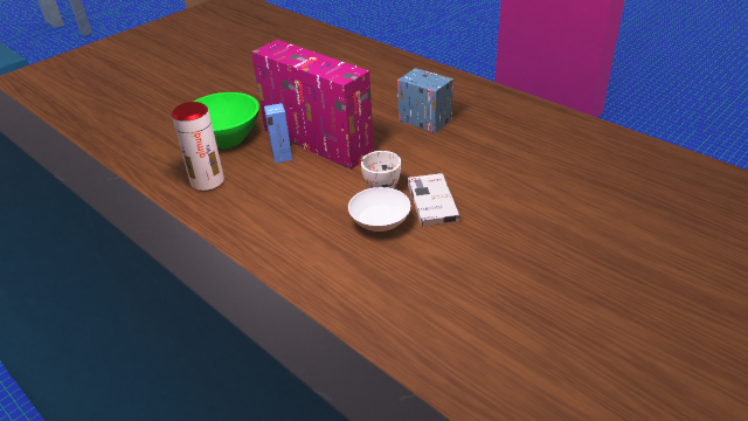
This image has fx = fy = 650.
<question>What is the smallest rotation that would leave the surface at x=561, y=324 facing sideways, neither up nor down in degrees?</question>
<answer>90</answer>
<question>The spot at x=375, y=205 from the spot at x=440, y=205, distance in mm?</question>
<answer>95</answer>
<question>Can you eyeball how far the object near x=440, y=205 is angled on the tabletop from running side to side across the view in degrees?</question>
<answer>82</answer>
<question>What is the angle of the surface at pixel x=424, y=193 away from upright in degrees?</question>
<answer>90</answer>
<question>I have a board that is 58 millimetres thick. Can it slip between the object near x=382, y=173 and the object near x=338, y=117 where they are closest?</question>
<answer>nope</answer>
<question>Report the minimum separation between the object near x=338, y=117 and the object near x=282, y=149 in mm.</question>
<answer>21</answer>
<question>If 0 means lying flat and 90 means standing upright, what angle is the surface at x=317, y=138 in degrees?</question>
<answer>90</answer>
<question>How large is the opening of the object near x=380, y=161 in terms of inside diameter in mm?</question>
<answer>54</answer>
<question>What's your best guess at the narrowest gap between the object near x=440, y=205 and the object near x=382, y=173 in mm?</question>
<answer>15</answer>
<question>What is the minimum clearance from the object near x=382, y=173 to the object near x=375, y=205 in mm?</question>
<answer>9</answer>
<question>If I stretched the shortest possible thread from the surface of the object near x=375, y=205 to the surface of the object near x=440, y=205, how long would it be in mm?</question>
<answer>15</answer>
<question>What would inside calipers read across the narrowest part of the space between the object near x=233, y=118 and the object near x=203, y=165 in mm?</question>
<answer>33</answer>
